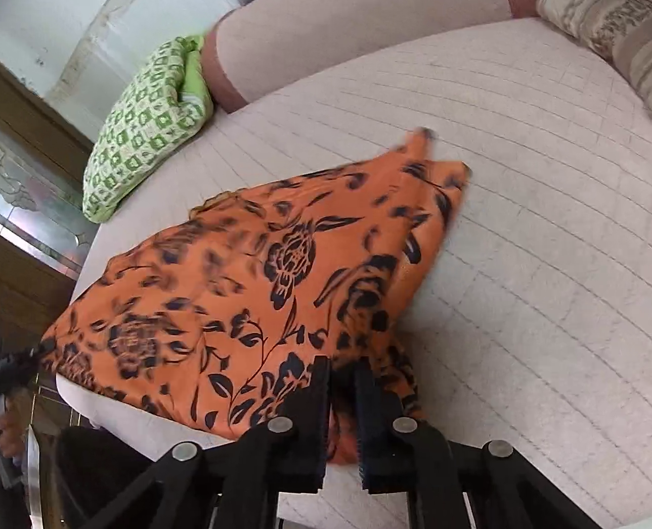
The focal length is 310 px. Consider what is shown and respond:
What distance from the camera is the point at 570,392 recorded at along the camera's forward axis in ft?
0.44

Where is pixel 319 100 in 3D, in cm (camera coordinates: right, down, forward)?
(-1.2, -26.5, 45.6)

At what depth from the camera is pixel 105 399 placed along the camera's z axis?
368 millimetres

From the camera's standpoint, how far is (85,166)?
1.06m

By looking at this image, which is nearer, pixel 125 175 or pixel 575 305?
pixel 575 305

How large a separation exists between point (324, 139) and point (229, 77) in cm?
43.1

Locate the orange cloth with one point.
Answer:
(251, 289)

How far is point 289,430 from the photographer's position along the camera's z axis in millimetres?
68

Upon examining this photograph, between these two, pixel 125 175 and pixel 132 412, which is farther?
pixel 125 175

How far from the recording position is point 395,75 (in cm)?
39.2

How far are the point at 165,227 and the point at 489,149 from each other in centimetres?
50.7

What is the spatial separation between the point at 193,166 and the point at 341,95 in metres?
0.33

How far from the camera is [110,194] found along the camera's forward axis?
700mm

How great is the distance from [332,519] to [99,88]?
5.086 ft

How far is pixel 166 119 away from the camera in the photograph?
23.50 inches

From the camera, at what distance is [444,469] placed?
0.05 m

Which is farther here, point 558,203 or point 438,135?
point 438,135

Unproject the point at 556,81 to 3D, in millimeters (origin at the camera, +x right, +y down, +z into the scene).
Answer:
(268, -222, 244)
